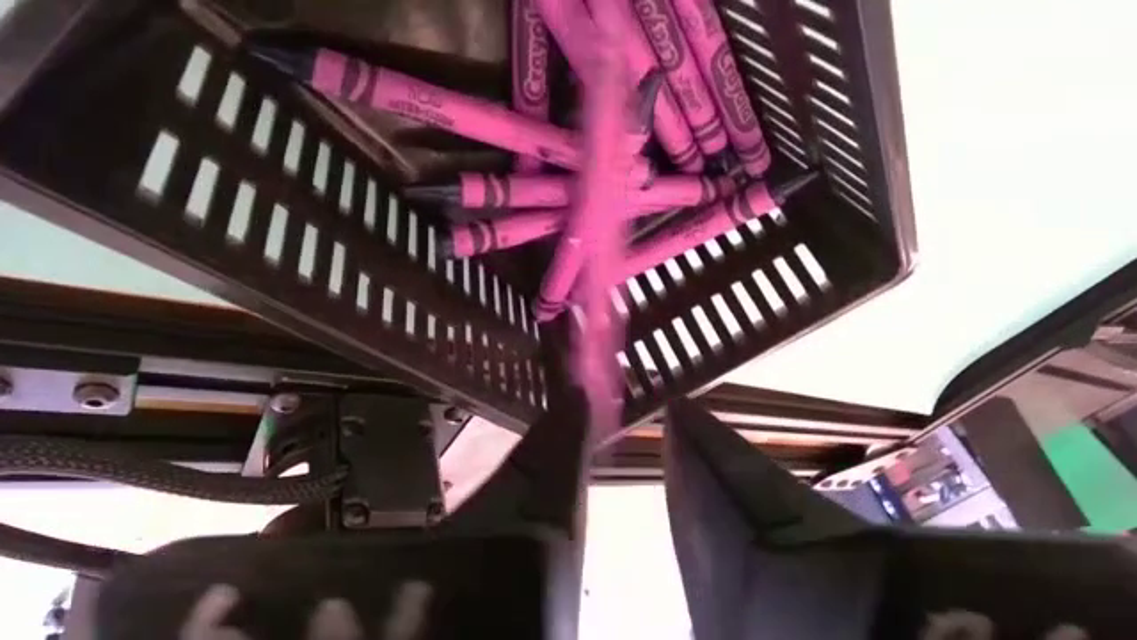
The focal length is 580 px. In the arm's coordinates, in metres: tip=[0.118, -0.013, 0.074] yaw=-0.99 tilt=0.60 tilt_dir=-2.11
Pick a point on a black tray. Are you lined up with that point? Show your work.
Black tray: at (533, 216)
Going straight down, the gripper lands at: (534, 172)
Gap right in the picture ≈ -0.001 m
Gap up in the picture ≈ -0.015 m
Picture right, in the arm's axes = (cos(yaw), sin(yaw)) = (cos(-0.99), sin(-0.99)) = (0.549, -0.836)
Picture up, in the arm's axes = (-sin(yaw), cos(yaw)) = (0.836, 0.549)
Move = gap right × picture right + gap up × picture up = -0.001 × (0.549, -0.836) + (-0.015) × (0.836, 0.549) = (-0.013, -0.007) m
Goal = tip + move = (0.118, -0.013) + (-0.013, -0.007) = (0.105, -0.020) m
Distance to move = √((-0.013)² + (-0.007)²) = 0.015 m
Lined up (within 0.02 m)? 0.015 < 0.02, so yes
